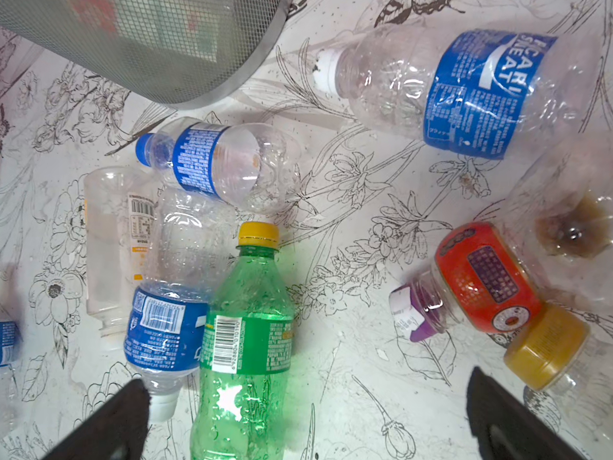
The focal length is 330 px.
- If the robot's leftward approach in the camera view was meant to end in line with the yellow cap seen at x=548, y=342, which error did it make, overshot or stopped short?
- Overshot.
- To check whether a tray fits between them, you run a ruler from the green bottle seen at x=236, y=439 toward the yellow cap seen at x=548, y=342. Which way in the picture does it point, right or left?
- Right.
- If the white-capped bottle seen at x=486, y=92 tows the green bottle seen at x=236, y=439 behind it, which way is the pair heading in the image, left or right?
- Right.
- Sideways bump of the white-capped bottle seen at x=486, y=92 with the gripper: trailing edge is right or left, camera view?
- Left.
